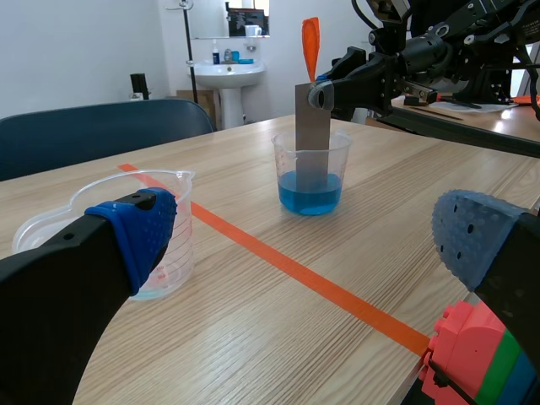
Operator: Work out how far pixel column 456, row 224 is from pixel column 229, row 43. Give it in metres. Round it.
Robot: 2.8
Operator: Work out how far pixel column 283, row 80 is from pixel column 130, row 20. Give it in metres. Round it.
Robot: 1.2
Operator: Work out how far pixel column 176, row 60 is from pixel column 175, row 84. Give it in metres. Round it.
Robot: 0.2
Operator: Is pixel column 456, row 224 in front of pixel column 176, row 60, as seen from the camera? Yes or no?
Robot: Yes
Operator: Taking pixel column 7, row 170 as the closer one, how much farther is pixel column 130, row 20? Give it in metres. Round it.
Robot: 1.6
